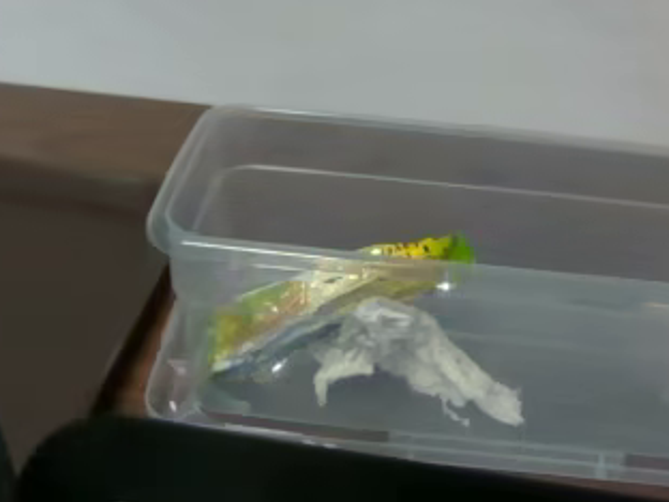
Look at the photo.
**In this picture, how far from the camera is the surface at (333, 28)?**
0.563 m

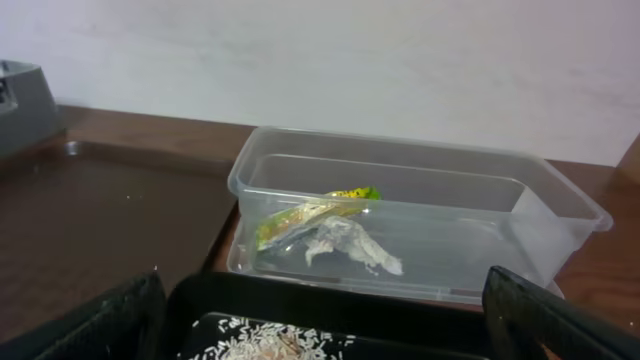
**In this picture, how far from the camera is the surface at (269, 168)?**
0.367 m

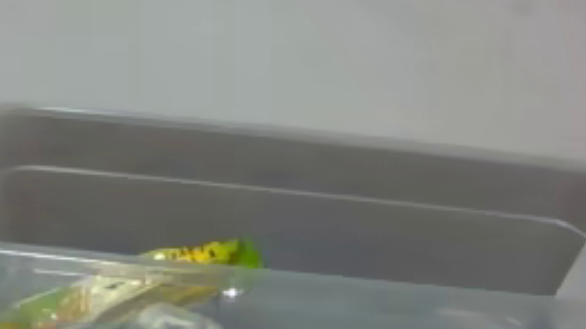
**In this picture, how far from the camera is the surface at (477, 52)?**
0.615 m

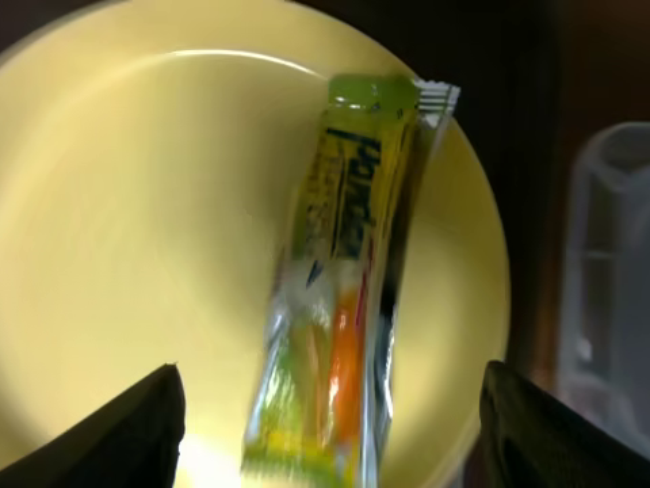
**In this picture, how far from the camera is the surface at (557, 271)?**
0.165 m

